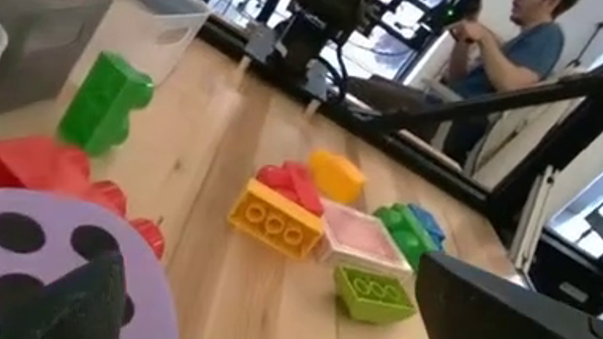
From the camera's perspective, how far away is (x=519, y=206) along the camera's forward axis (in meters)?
0.749

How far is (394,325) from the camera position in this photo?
39.4cm

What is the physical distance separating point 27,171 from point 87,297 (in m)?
0.192

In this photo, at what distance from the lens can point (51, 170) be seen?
0.252 m

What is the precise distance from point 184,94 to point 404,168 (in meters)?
0.348

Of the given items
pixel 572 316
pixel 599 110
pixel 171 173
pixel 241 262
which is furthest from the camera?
pixel 599 110

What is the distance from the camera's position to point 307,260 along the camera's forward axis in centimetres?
39.4

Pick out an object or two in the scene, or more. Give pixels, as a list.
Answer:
- person (515, 34)

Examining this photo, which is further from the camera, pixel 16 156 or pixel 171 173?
pixel 171 173

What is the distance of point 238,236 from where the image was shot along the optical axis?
14.32 inches

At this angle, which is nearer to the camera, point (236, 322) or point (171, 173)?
point (236, 322)

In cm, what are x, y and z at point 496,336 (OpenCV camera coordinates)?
(3.0, 2.7, 8.5)

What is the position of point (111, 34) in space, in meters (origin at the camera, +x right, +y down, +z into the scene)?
(-0.141, -0.101, 0.369)

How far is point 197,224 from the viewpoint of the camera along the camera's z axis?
1.135 ft

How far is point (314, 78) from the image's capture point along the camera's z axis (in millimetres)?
709

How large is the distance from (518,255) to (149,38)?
0.527 m

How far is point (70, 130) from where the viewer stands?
1.078 ft

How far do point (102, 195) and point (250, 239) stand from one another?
13.4 cm
